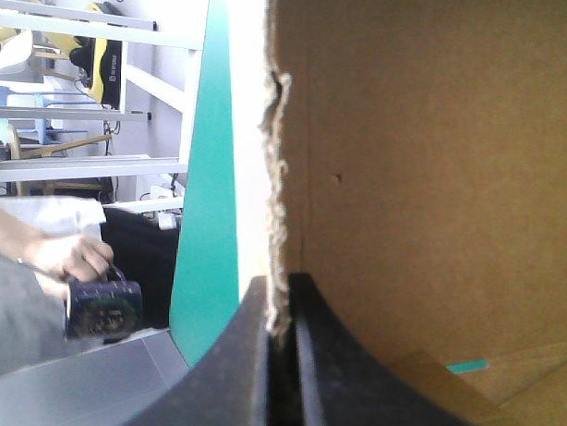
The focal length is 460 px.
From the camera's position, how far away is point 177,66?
2864mm

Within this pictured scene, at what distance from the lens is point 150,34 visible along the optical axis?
2.23m

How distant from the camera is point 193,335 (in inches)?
26.29

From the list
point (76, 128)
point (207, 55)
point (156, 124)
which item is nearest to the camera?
point (207, 55)

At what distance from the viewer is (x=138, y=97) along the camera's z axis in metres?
3.57

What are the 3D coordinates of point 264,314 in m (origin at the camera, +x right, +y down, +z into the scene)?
(-0.004, 0.021, 0.095)

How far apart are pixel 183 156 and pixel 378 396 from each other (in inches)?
107.32

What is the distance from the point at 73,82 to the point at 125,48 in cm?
94.2

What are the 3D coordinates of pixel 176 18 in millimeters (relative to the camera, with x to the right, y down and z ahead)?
(-706, -1287, 2969)

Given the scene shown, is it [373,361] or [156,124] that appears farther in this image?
[156,124]

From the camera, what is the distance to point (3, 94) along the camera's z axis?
11.726 ft

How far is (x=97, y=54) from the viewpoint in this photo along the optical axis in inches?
133.90

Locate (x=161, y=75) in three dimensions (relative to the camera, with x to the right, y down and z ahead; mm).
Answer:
(-849, -957, 3124)

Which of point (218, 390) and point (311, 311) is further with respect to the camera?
point (311, 311)

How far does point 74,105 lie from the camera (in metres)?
3.93

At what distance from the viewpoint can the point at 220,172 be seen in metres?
0.56

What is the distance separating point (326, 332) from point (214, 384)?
0.03 meters

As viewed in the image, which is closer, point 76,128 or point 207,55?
point 207,55

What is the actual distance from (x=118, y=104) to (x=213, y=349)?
3816 mm

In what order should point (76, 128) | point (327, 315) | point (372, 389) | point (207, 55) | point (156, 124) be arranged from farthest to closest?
point (76, 128)
point (156, 124)
point (207, 55)
point (327, 315)
point (372, 389)

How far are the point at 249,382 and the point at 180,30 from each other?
3178 mm

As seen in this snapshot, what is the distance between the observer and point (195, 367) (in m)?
0.08
